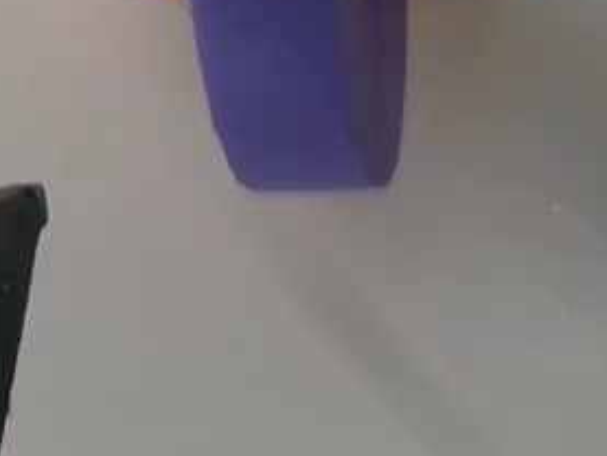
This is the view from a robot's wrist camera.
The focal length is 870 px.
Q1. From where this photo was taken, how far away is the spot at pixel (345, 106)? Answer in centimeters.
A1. 12 centimeters

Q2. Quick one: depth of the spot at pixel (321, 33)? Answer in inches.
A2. 4 inches

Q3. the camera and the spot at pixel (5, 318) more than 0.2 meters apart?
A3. No

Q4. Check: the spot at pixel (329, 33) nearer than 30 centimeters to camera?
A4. Yes

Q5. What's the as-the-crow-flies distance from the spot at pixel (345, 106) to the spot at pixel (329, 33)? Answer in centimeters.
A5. 1 centimeter

